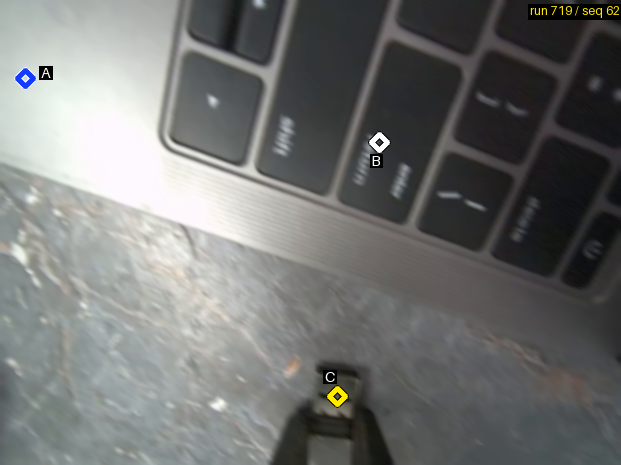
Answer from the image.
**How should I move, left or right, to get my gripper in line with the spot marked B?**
right

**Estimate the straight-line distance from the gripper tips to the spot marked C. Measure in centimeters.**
1.4 centimeters

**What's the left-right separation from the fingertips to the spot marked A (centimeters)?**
6.7 centimeters left

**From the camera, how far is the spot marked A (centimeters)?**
7.0 centimeters

